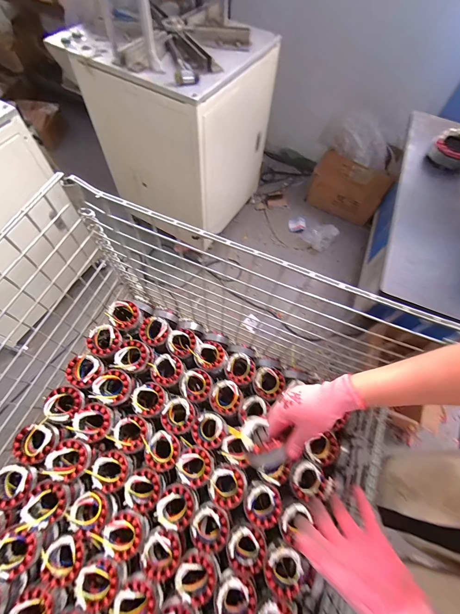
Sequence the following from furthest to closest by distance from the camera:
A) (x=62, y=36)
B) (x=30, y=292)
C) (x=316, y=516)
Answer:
(x=62, y=36)
(x=30, y=292)
(x=316, y=516)

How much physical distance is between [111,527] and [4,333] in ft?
1.55

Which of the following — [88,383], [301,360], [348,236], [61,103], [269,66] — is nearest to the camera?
[88,383]

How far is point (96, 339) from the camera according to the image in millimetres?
758

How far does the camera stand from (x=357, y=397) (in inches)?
14.18

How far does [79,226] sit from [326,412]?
1.953ft

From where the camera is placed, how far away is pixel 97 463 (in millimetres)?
656

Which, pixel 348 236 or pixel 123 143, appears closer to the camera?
pixel 123 143

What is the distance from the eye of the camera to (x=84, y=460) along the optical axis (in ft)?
2.10

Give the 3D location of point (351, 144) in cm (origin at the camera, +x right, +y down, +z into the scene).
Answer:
(58.6, -78.5, 134.1)

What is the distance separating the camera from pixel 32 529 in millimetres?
574

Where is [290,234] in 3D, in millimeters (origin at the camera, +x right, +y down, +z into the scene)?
(329, -394, 1497)

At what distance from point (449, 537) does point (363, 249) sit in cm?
135.2

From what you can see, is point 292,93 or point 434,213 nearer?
point 434,213

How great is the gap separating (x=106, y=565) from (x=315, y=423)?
0.58 m

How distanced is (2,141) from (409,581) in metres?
1.17

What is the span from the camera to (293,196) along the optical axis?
1588 mm

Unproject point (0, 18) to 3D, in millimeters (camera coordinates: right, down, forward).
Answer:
(-1223, -1537, 1478)

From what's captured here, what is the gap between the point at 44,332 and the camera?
61.0 cm

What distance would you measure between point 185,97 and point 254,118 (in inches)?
18.74

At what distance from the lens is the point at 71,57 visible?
2.851 ft

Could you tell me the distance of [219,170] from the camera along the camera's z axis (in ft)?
3.89
